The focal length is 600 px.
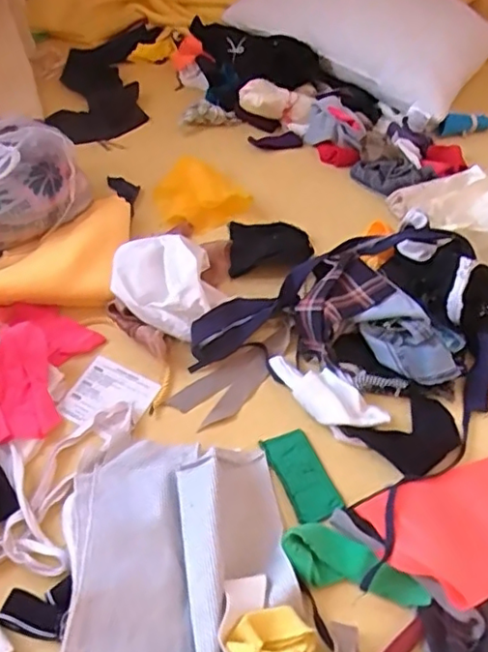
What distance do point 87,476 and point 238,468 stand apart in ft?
0.53

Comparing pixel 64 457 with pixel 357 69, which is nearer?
pixel 64 457

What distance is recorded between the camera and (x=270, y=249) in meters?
0.88

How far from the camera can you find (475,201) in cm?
87.8

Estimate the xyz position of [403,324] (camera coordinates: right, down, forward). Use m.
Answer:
(0.192, -0.003, 0.739)

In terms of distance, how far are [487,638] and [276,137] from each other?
2.777ft

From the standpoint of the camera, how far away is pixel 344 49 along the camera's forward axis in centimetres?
116.3

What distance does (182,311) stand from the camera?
0.74 metres

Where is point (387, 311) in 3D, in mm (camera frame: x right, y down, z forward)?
(173, -19, 737)

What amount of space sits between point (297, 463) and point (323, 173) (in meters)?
0.57

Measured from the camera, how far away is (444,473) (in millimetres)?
685

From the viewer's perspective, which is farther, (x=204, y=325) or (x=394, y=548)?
(x=204, y=325)

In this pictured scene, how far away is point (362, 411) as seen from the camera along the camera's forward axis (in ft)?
2.33

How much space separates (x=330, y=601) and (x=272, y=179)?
72.2 centimetres

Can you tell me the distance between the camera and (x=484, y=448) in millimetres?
715

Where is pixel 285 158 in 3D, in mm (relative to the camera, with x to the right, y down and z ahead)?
(77, -314, 1106)

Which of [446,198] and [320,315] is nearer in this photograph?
[320,315]

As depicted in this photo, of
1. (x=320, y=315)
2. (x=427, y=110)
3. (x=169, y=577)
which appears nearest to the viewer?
(x=169, y=577)

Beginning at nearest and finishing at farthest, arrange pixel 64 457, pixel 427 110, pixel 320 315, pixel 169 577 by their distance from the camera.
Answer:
pixel 169 577, pixel 64 457, pixel 320 315, pixel 427 110

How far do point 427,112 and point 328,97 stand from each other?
18.2 cm

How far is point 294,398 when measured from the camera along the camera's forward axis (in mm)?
717

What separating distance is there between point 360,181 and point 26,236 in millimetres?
556

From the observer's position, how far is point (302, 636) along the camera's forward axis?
1.811 feet
